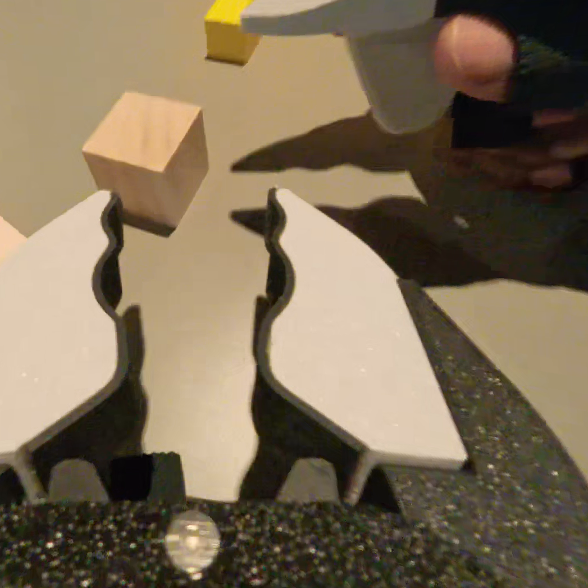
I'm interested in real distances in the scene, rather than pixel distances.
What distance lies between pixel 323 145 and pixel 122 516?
0.203 metres

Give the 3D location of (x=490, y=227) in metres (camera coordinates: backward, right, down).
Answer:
(-0.210, 0.079, -0.030)

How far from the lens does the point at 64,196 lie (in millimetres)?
201

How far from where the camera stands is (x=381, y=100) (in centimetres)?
14.6

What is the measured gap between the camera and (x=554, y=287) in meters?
0.199

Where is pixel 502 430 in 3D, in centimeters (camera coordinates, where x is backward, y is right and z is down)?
(-7.8, 2.9, 1.9)

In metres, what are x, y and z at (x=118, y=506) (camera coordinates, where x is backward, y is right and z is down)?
(-0.054, -0.021, 0.025)

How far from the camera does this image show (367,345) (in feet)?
0.282

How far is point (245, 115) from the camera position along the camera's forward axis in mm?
232

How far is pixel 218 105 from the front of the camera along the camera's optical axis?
9.24 inches

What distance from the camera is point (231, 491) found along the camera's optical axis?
156 mm

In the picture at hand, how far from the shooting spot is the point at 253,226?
20.2 cm

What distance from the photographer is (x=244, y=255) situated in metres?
0.195
